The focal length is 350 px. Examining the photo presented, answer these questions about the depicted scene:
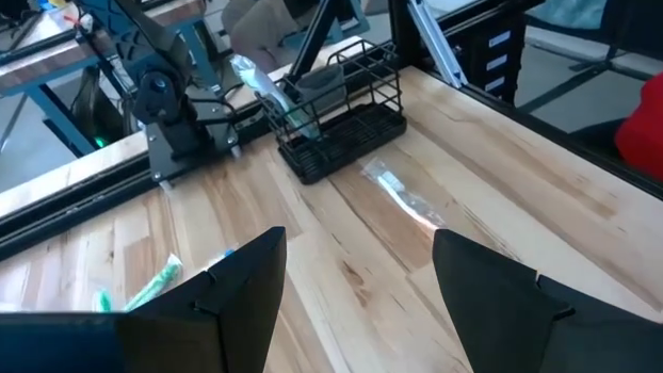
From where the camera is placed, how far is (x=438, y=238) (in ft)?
0.34

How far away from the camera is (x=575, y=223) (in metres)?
0.30

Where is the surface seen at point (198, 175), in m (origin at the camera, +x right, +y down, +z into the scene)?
(-0.186, -0.016, 0.482)

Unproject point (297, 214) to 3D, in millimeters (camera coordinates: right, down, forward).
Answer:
(-38, 32, 387)

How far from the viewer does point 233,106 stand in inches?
22.72

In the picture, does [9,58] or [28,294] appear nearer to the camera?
[28,294]

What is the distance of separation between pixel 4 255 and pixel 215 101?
34.4cm

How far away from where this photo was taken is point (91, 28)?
4.114ft

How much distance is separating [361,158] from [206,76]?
117.8 centimetres

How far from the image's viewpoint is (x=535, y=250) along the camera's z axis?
293 millimetres

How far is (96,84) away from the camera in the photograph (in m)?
1.79

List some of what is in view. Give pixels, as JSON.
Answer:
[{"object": "black wire-mesh holder", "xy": [344, 129]}]

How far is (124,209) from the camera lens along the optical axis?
467mm

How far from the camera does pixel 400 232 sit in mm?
339

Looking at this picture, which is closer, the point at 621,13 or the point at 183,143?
the point at 183,143

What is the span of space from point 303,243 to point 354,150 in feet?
0.45

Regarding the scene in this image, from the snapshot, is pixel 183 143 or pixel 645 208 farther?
pixel 183 143

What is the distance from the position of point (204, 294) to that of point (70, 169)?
648 millimetres
